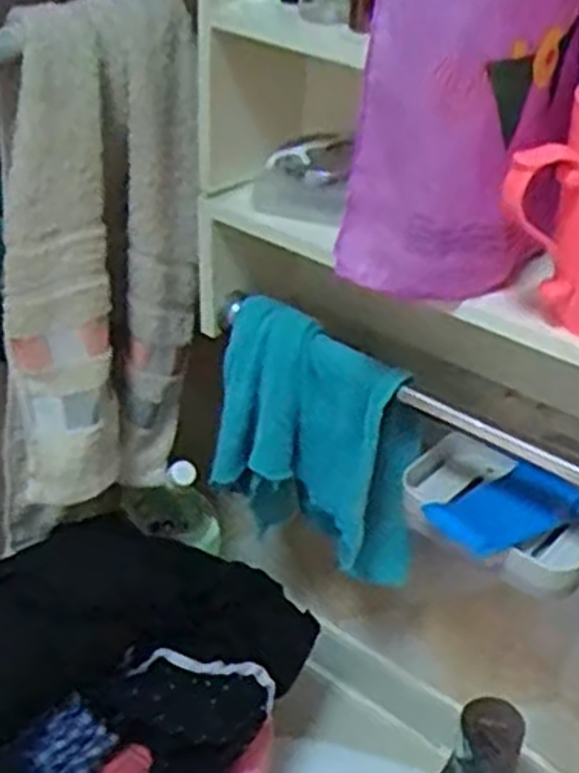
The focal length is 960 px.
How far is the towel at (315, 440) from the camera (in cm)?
65.1
